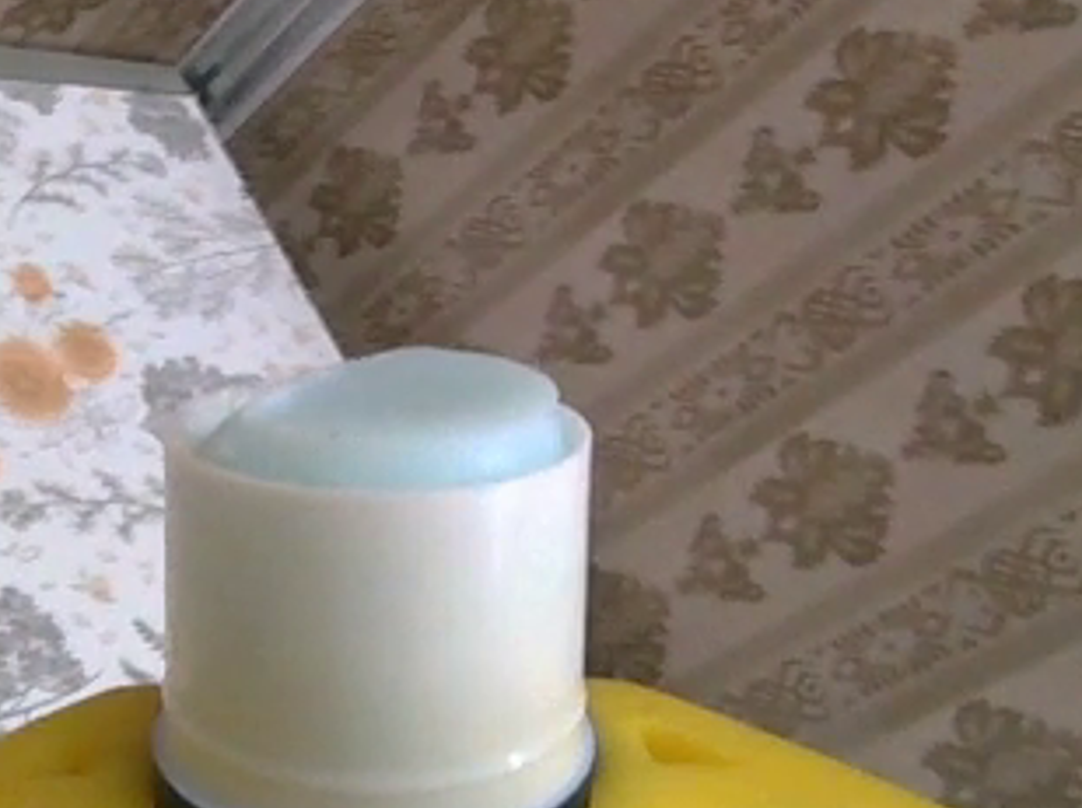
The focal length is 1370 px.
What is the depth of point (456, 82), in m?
0.768
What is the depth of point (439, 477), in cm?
6.4
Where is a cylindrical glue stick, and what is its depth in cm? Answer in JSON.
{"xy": [376, 746], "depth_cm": 6.4}
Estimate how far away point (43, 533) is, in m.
0.528
